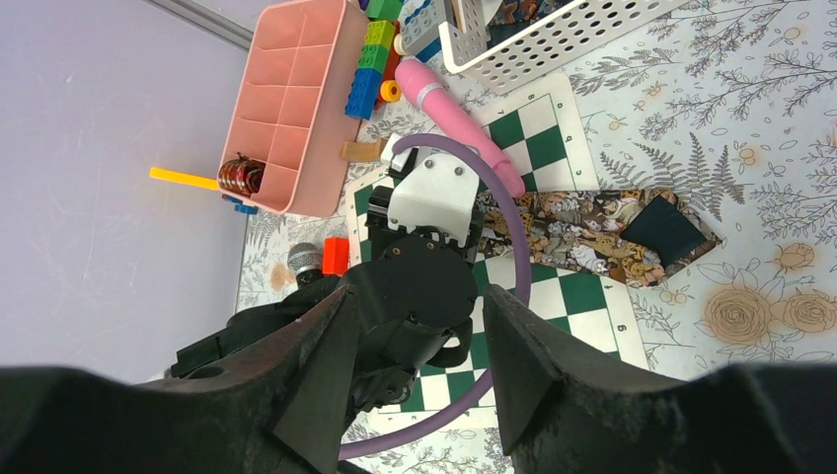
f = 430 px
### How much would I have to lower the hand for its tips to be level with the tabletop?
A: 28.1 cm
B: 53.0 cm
A: 28.1 cm

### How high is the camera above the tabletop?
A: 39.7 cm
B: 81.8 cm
A: 39.7 cm

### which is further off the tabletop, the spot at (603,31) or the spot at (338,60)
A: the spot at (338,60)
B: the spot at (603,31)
A: the spot at (338,60)

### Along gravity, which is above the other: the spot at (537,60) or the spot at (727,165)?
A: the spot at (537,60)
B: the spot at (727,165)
A: the spot at (537,60)

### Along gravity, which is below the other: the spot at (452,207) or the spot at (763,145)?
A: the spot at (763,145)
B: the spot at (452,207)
A: the spot at (763,145)

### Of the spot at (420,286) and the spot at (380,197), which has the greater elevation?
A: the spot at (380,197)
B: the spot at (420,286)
B: the spot at (420,286)

